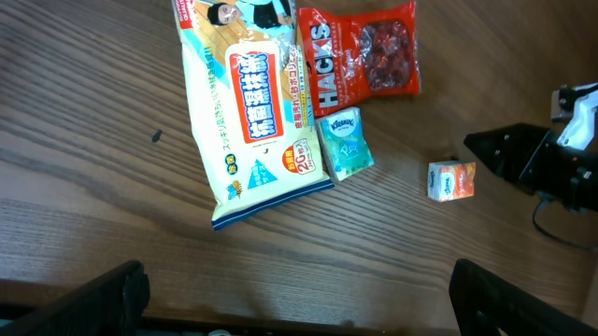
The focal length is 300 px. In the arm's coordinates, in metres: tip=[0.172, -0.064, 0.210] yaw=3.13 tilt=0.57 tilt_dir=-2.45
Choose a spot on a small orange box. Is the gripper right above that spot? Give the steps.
Small orange box: pixel (451, 179)
Spot straight below the gripper: (196, 181)
Offset right in the image ≈ 0.342 m
Offset up in the image ≈ -0.013 m
Image right, in the arm's axes = (cos(yaw), sin(yaw)) = (cos(3.13), sin(3.13)) = (-1.000, 0.012)
Image up, in the arm's axes = (-sin(yaw), cos(yaw)) = (-0.012, -1.000)
Move = offset right × image right + offset up × image up = 0.342 × (-1.000, 0.012) + (-0.013) × (-0.012, -1.000) = (-0.342, 0.017) m
New position = tip + move = (0.172, -0.064) + (-0.342, 0.017) = (-0.170, -0.047) m
Length of the move = √((-0.342)² + 0.017²) = 0.342 m
Lined up (within 0.02 m)? 0.342 ≥ 0.02, so no
